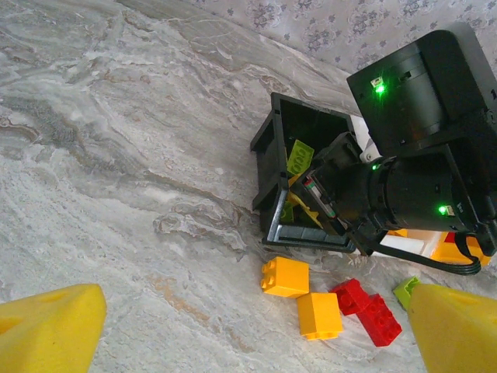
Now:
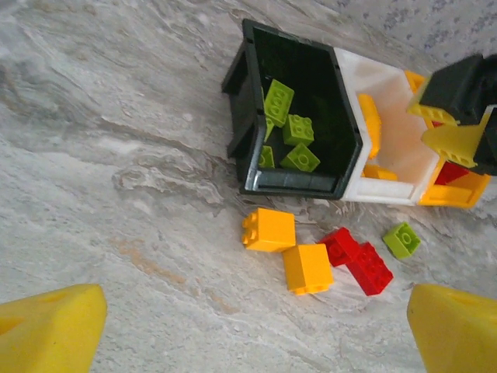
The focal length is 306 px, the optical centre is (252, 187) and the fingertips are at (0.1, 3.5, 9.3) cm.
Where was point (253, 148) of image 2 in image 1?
[276, 205]
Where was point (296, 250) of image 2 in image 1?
[309, 297]
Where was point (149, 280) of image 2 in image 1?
[178, 315]
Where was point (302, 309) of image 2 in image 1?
[313, 354]
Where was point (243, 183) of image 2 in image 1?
[265, 234]
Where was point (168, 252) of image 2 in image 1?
[195, 291]
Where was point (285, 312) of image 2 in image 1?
[296, 356]
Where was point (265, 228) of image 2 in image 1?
[282, 275]
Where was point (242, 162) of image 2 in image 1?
[265, 214]
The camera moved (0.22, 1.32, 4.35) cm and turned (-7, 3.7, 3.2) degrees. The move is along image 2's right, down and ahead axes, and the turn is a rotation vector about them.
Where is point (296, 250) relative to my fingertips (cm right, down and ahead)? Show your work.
Match in image 1: (309, 297)
Lens distortion: small
Without the rotation = (309, 297) rotated by (7, -3.7, -3.2) degrees = (292, 253)
Disparity in x = 292 - 296 = -4 px, too small to triangulate
Estimated depth ~ 28.7 cm
Right of the camera = (x - centre x) * depth / focal length = (296 - 252) * 28.7 / 306 = 4.1 cm
Down from the camera = (y - centre y) * depth / focal length = (250 - 187) * 28.7 / 306 = 5.9 cm
From the fingertips = (right, down, depth) - fingertips = (4.1, 5.9, 28.7) - (0.1, 3.5, 9.3) = (4.0, 2.4, 19.4) cm
If I closed now, would that point be between the fingertips? no
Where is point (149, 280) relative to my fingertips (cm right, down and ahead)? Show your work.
Match in image 1: (178, 315)
Lens distortion: small
Without the rotation = (178, 315) rotated by (7, -3.7, -3.2) degrees = (167, 279)
Disparity in x = 167 - 149 = 18 px
Pixels from centre = 167 - 252 = -85 px
Depth = (focal length * move right - pixels from centre * move ahead) / disparity = (306 * 0.22 - (-85) * 4.35) / 18 = (67.32 - (-369.75)) / 18 = 437.07 / 18 = 24.3 cm
Right of the camera = (x - centre x) * depth / focal length = (149 - 252) * 24.3 / 306 = -8.2 cm
Down from the camera = (y - centre y) * depth / focal length = (280 - 187) * 24.3 / 306 = 7.4 cm
From the fingertips = (right, down, depth) - fingertips = (-8.2, 7.4, 24.3) - (0.1, 3.5, 9.3) = (-8.3, 3.9, 15.0) cm
If I closed now, would that point be between the fingertips? no
